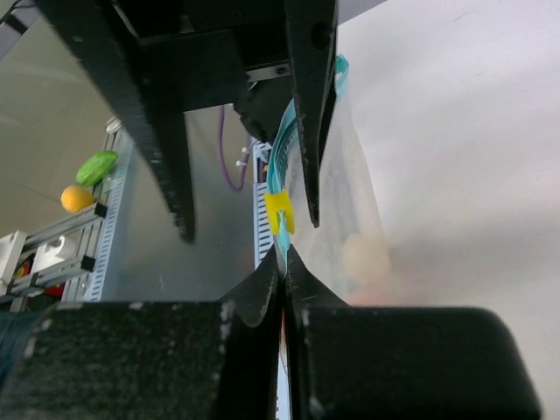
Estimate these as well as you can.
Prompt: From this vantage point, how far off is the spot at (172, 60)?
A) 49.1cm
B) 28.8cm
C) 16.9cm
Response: C

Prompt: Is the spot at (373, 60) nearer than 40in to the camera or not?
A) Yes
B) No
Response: A

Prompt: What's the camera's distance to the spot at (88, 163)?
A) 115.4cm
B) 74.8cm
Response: B

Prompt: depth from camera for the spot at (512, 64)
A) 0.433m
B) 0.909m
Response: A

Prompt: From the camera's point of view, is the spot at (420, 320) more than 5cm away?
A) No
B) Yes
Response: A

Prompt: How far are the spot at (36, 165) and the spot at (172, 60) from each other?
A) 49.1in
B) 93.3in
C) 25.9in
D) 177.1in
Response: A

